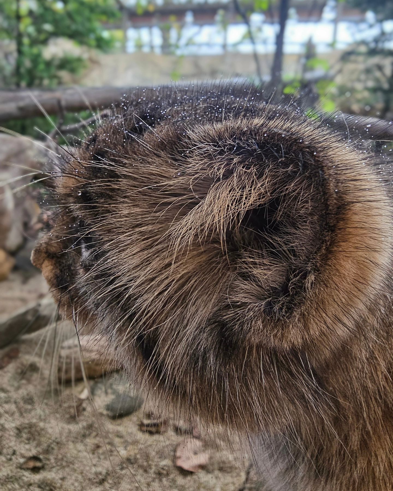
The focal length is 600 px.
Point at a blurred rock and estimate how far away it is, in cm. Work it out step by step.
Pixel: (84, 358)
Edge pixels: (57, 365), (111, 352)
Size in pixels = sqrt((111 - 57)**2 + (365 - 352)**2) = 56 px
Real size ~ 13.3 cm
Depth = focal length * real size / size in pixels = 600 * 13.3 / 56 = 142.5 cm
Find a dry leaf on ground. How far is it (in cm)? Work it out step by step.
Pixel: (191, 455)
Edge pixels: (178, 444), (204, 465)
Size in pixels = sqrt((204 - 178)**2 + (465 - 444)**2) = 33 px
Real size ~ 6.8 cm
Depth = focal length * real size / size in pixels = 600 * 6.8 / 33 = 123.6 cm
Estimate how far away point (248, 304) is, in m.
1.014
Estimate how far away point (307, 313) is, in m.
0.981
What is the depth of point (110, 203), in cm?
107.6
